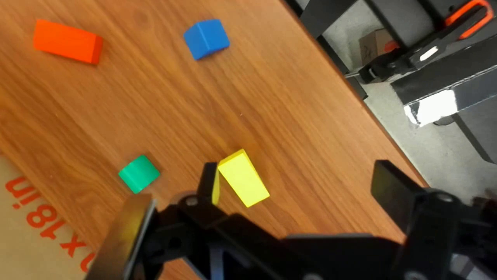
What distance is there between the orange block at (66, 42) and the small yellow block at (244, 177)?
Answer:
9 inches.
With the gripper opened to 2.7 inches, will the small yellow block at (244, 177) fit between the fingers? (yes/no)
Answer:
Yes.
